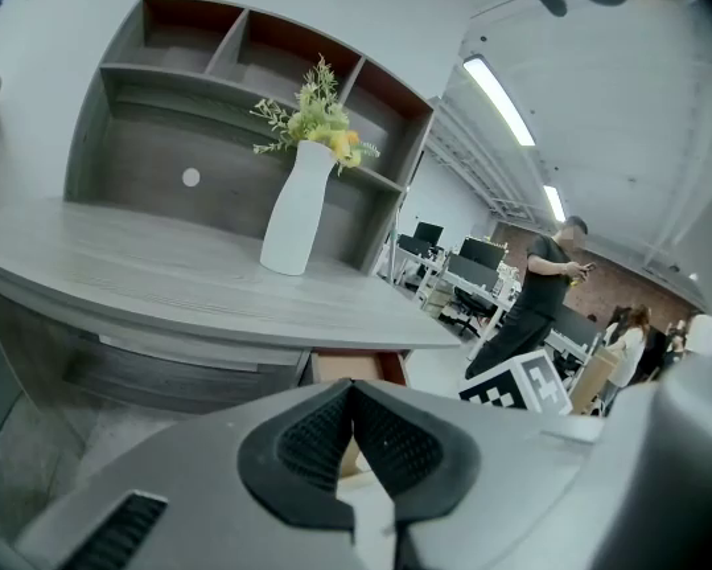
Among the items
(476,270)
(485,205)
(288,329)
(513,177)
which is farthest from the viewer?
(485,205)

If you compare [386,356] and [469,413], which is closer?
[469,413]

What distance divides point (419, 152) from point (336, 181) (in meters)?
0.265

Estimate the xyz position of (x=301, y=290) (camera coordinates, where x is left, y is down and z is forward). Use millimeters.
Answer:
(90, 9, 323)

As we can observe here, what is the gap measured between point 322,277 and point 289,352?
0.202 m

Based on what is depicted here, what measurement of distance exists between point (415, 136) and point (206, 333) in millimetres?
699

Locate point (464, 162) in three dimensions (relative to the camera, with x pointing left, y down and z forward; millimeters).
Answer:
(-2156, -2395, 3291)

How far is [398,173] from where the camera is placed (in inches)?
22.27

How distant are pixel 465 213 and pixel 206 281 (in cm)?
520.7

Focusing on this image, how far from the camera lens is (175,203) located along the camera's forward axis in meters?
0.401

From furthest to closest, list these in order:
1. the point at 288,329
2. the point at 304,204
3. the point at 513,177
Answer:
1. the point at 513,177
2. the point at 304,204
3. the point at 288,329

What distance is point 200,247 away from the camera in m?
0.306

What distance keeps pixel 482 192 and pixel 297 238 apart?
16.174 feet

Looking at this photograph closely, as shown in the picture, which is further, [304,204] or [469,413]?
[304,204]

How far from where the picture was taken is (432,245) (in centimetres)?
311.8

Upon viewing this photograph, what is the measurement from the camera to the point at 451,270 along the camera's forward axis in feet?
8.612

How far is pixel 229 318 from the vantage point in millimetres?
181

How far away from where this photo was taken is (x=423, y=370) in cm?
158.1

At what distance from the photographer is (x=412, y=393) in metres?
0.087

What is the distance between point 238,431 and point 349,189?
650 mm

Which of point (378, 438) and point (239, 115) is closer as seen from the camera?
point (378, 438)

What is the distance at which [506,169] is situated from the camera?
2832 millimetres

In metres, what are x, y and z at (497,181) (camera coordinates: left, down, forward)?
(-2.810, -2.006, 3.222)
